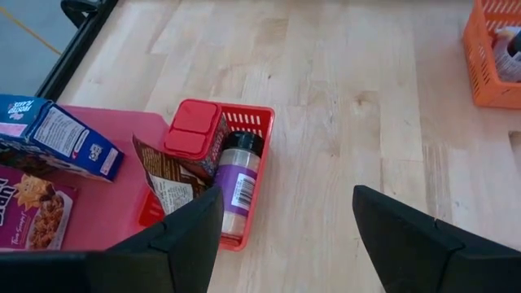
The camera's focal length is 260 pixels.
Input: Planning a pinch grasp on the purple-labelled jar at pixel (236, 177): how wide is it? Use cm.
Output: My estimate is 4 centimetres.
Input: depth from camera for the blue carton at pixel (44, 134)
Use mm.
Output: It's roughly 245 millimetres from the lens.
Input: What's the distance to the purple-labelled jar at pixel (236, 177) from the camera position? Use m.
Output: Approximately 0.27 metres.
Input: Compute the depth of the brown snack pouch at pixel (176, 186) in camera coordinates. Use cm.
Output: Its depth is about 25 centimetres.
